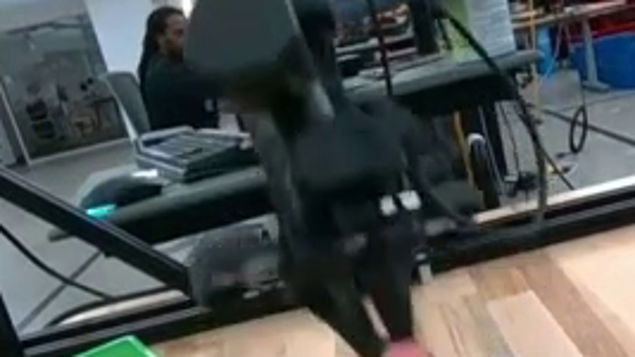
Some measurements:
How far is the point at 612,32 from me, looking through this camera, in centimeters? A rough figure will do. Roughly 498 centimeters.
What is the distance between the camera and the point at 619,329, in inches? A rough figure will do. I'd estimate 21 inches.
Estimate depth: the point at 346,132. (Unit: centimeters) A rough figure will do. Roughly 44 centimeters from the viewpoint.
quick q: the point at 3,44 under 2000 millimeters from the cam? no
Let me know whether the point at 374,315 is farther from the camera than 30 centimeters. yes
